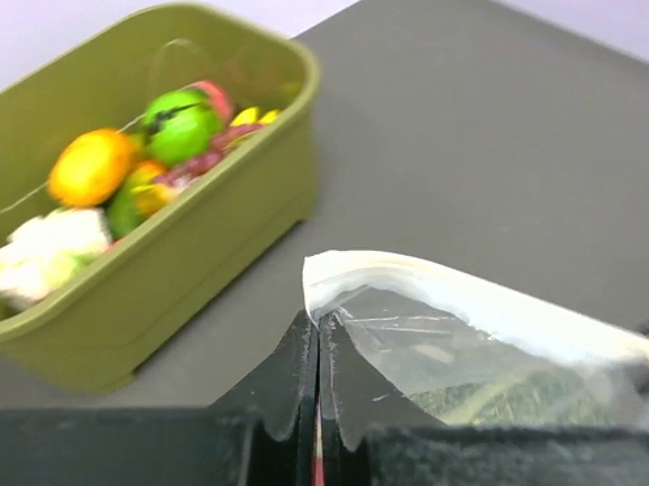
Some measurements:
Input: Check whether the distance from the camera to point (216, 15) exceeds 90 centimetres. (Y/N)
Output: N
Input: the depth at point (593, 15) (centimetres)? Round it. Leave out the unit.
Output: 73
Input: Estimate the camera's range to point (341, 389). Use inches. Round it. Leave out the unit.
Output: 4
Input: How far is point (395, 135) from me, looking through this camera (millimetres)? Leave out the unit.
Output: 639
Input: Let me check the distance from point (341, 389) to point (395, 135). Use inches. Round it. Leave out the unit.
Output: 23
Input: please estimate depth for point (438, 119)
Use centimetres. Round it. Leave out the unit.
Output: 65
